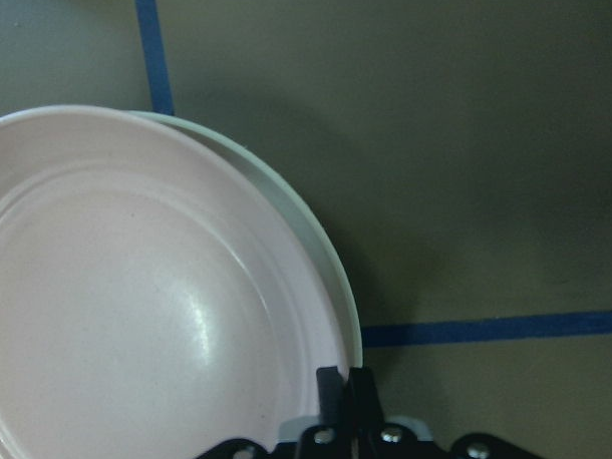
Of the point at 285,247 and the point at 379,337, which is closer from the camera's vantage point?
the point at 285,247

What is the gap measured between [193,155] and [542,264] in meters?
0.14

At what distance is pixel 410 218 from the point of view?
0.650ft

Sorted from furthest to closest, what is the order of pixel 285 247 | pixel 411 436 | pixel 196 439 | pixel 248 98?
pixel 248 98 > pixel 196 439 > pixel 285 247 > pixel 411 436

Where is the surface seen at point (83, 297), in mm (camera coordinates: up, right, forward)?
(-27, -89, 186)

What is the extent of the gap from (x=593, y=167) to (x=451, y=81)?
65mm

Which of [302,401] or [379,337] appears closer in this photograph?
[302,401]

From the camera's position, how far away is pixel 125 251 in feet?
0.60

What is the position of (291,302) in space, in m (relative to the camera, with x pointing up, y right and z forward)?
(-0.026, -0.005, 0.169)

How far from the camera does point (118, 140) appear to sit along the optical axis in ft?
0.55

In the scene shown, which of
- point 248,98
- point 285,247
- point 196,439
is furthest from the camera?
point 248,98

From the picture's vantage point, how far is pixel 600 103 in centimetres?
17.8

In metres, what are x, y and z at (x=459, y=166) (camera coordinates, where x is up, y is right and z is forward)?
(0.026, 0.063, 0.191)

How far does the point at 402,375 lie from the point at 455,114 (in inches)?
4.52

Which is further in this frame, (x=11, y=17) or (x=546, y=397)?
(x=11, y=17)

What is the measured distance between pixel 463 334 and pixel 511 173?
70mm

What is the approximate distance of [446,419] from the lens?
206mm

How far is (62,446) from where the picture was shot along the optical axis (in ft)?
0.63

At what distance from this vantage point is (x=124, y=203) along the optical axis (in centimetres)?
17.9

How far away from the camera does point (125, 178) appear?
175 millimetres

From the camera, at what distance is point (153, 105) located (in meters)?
0.22

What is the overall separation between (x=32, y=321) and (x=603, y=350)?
23.3 cm

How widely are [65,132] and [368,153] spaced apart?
0.384 feet
